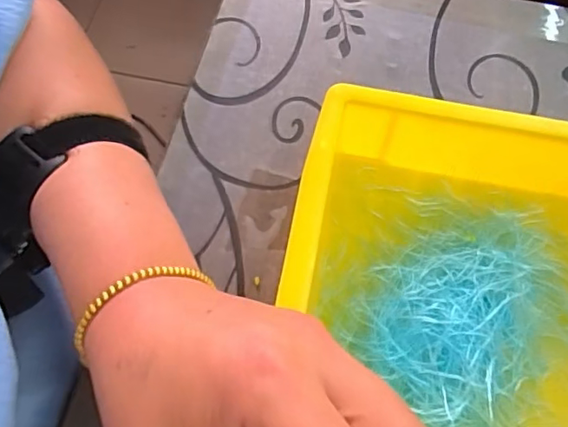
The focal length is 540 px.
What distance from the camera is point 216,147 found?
36.4 cm

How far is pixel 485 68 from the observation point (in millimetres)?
377

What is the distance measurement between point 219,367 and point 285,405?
0.025 meters

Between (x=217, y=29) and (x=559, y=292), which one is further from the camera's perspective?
(x=217, y=29)

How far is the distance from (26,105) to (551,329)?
0.311 meters

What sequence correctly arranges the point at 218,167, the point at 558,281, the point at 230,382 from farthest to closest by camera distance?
the point at 218,167 > the point at 558,281 > the point at 230,382

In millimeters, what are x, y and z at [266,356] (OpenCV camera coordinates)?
(-5, 43, 180)

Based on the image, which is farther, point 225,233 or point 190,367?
point 225,233

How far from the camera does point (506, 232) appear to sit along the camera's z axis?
1.006 ft

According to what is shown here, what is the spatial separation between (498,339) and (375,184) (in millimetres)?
114

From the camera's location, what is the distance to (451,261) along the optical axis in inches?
11.87

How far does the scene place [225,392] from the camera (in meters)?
0.177

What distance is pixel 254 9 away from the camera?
400 millimetres

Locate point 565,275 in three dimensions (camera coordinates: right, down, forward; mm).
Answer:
(167, 35, 319)

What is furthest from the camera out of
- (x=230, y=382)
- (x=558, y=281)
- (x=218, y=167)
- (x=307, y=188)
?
(x=218, y=167)

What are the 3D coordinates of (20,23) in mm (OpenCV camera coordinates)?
(-142, -103, 282)

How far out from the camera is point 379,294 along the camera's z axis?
312mm

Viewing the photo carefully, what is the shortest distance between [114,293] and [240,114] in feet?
0.605

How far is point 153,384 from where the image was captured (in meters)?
0.190

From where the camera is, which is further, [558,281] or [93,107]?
[558,281]

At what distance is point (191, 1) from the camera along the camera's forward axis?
1.373m

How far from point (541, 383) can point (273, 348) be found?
19.2 cm
